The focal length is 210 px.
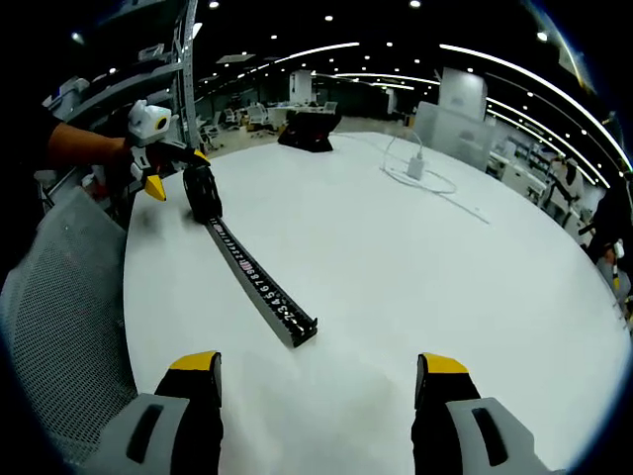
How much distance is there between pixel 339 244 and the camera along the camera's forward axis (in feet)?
0.84

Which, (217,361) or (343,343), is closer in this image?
(217,361)

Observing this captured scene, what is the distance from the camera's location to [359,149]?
0.60 meters

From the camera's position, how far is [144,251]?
238mm

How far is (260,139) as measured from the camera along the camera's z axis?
3.26 m

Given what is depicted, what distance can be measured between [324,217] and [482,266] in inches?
9.64

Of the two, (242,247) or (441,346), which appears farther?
(242,247)

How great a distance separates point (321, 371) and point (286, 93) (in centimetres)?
575.7

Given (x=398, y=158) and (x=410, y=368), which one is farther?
(x=398, y=158)

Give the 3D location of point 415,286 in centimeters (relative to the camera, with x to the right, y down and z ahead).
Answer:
(10.5, 3.7, 20.9)

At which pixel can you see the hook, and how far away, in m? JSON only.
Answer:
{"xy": [301, 335], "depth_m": 0.154}

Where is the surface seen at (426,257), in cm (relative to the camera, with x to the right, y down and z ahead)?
(13.8, 0.7, 24.3)

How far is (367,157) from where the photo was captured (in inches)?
21.05

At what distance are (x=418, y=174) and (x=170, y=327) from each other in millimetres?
542

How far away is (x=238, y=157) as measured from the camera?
21.12 inches

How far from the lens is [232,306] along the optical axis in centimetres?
18.4

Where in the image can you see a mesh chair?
(58, 297)

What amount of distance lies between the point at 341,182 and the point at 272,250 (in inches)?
8.90

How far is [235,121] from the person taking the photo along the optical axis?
382.2 cm
